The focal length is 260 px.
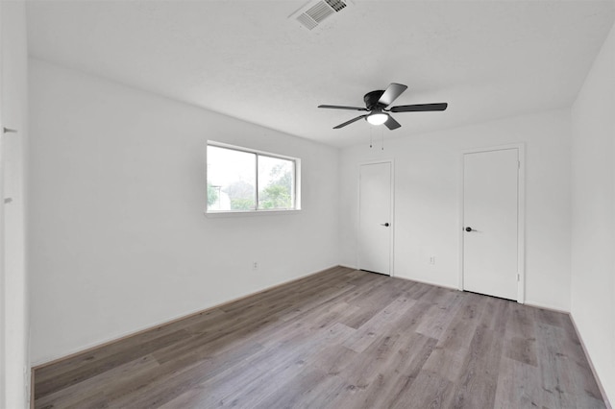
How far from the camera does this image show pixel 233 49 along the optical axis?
198 centimetres

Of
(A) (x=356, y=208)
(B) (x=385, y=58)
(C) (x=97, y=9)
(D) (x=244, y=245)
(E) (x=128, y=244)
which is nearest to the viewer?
(C) (x=97, y=9)

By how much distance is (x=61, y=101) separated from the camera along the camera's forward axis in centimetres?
221

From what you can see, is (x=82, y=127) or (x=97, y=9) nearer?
(x=97, y=9)

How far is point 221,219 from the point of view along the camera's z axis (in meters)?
3.37

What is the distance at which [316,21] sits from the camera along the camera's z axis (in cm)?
168

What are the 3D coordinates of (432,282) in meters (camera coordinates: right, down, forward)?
(2.00, 1.25, 4.19)

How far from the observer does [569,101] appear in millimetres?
2928

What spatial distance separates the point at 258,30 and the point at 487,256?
13.0 ft

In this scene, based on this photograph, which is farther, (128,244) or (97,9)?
(128,244)

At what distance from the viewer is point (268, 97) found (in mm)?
2832

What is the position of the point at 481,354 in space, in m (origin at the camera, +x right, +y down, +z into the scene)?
(1.54, 1.32, 2.31)

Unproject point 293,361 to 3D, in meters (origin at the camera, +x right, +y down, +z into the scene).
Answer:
(-0.12, 1.32, 2.22)

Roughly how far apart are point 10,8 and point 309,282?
4057 mm

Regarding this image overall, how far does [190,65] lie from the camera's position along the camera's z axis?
86.8 inches

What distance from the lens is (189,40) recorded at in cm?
188

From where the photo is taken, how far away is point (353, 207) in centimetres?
522

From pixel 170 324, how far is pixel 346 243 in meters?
3.42

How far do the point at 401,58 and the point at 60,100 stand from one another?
9.29 ft

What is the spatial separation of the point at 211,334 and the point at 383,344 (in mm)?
1688

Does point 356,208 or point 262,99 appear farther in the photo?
point 356,208

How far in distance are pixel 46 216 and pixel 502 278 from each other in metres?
5.09

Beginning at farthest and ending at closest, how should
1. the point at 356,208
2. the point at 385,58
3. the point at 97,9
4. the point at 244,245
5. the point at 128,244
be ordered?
1. the point at 356,208
2. the point at 244,245
3. the point at 128,244
4. the point at 385,58
5. the point at 97,9
